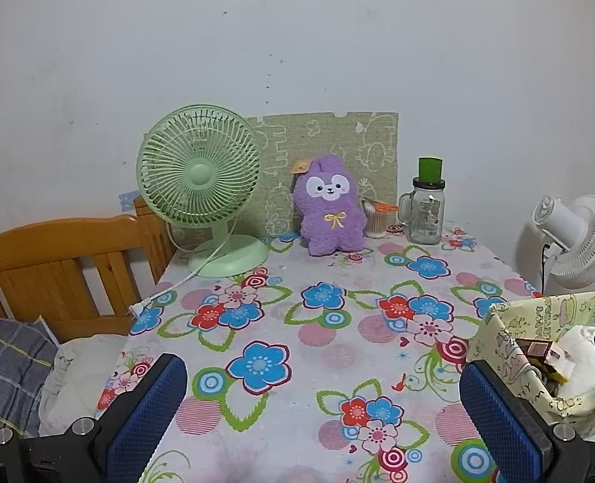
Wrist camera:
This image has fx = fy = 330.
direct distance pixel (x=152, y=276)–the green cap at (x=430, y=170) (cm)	72.8
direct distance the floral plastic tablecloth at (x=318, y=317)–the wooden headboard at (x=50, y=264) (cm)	77.9
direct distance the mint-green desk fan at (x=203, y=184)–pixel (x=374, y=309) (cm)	34.2
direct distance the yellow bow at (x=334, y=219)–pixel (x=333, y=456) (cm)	47.8
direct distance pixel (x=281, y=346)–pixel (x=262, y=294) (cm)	14.7
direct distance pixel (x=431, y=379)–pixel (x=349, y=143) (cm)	56.9
